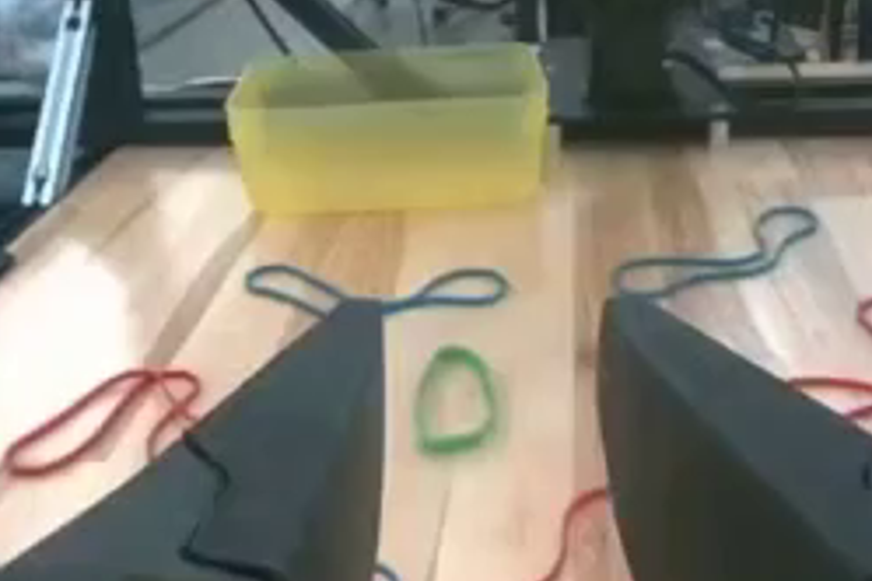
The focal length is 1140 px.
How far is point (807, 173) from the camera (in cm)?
67.6
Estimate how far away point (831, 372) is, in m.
0.465
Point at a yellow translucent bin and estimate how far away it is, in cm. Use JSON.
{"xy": [400, 127], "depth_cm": 64.5}
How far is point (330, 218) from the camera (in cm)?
65.6
